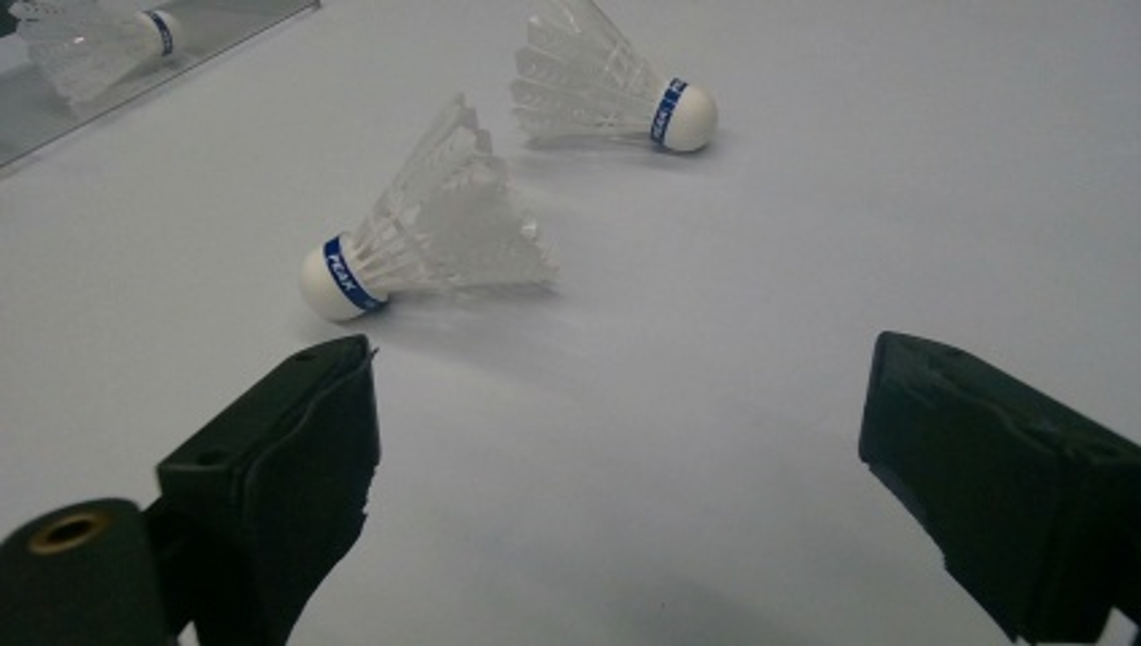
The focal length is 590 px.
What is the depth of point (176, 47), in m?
0.384
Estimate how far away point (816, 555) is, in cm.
12.9
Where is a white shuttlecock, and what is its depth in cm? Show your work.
Location: (587, 87)
Edge pixels: (516, 66), (680, 79)
Span in the image = sqrt((680 - 516)^2 + (79 - 66)^2) = 165 px
Actual span: about 6.5 cm
Distance from the camera = focal length * actual span / span in the image = 590 * 6.5 / 165 = 23.2 cm
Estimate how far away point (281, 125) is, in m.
0.308
